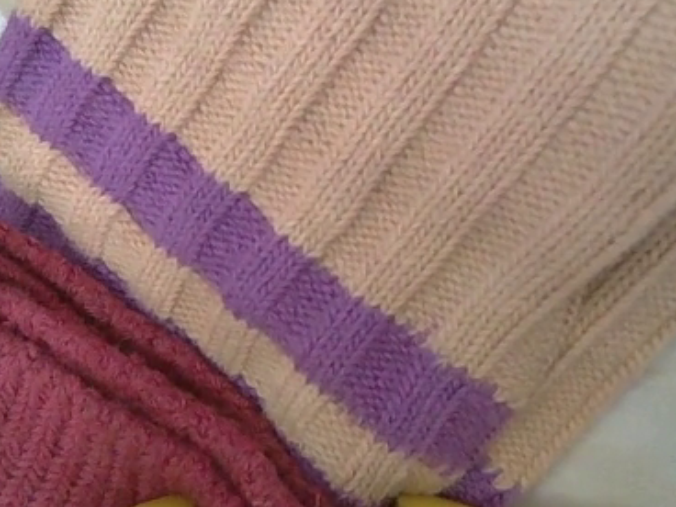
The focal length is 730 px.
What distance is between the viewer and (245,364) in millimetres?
91

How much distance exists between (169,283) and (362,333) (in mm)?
26

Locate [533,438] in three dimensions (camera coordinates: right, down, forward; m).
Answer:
(0.023, 0.022, 0.087)

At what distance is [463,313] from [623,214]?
2.0 cm

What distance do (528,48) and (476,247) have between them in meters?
0.022

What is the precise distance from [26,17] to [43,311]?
0.130 ft

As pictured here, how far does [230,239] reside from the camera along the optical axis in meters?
0.089

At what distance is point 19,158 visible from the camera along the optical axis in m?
0.097

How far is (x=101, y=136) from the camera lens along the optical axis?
0.303ft

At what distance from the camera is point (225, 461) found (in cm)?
8.6

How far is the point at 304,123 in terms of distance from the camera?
84 millimetres

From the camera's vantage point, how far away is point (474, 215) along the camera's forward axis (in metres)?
0.080

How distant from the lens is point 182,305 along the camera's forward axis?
9.2 centimetres

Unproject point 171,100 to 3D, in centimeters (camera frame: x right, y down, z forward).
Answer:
(-2.1, -1.9, 8.9)

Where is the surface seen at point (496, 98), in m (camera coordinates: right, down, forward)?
(0.017, -0.016, 0.078)

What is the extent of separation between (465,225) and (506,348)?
1.5cm

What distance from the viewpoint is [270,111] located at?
0.085 meters
